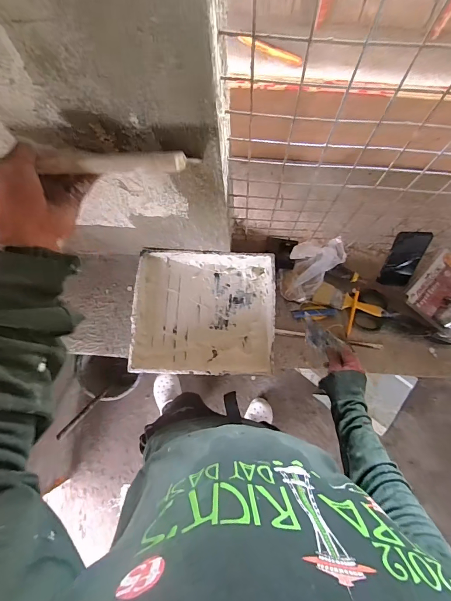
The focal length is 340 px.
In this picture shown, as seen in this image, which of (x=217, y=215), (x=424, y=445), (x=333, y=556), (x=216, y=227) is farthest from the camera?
(x=424, y=445)

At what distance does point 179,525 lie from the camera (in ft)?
0.926

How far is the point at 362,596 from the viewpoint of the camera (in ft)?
0.711

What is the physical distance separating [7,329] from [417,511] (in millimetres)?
559

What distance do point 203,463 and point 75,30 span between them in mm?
449

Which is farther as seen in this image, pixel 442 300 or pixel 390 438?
pixel 390 438

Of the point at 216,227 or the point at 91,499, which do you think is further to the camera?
the point at 91,499

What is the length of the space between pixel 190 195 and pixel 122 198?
120 millimetres

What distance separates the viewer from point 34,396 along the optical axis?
356mm

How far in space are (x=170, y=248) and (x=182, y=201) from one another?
265 mm

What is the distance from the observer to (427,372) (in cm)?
84.7

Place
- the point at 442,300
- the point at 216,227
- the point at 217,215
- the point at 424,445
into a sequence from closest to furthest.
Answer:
the point at 217,215, the point at 216,227, the point at 442,300, the point at 424,445

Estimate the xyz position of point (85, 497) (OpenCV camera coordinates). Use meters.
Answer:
(-0.549, 0.772, 1.440)

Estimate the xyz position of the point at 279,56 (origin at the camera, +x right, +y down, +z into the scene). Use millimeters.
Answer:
(309, -1388, 1836)

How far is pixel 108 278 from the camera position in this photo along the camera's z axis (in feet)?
2.866

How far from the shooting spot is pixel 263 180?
90.0cm

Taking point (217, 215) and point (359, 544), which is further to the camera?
point (217, 215)

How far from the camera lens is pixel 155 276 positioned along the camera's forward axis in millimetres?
847

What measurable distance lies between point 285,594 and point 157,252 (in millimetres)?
718

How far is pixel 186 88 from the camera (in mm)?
322

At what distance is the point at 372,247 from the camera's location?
0.893 meters

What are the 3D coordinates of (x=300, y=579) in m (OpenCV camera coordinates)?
(0.048, 0.175, 0.225)
